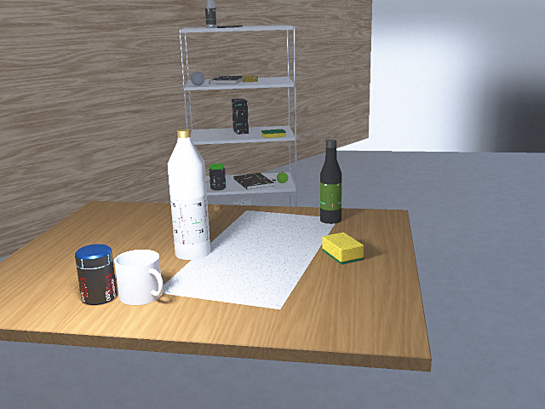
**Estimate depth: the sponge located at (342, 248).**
1.37m

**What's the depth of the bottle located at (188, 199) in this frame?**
1.37m

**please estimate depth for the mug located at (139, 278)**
1.19m

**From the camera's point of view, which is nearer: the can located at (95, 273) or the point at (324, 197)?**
the can located at (95, 273)

